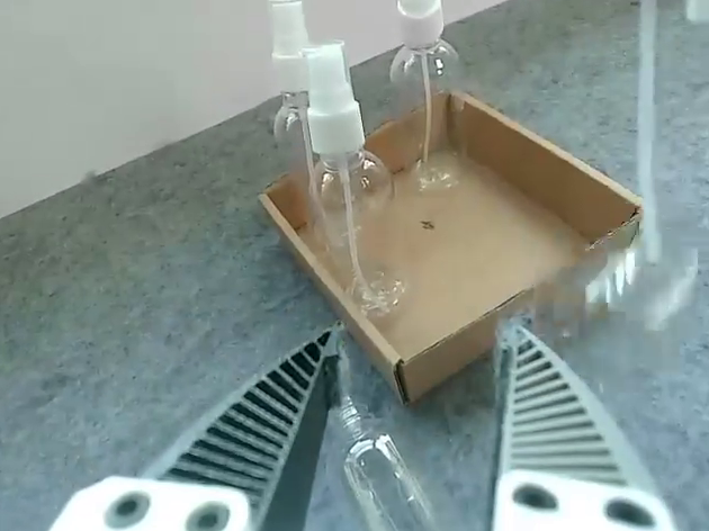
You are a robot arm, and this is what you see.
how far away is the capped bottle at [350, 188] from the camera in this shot 231 mm
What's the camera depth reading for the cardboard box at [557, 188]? 300 mm
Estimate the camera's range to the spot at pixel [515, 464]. 84 mm
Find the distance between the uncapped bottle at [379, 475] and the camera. 231 mm
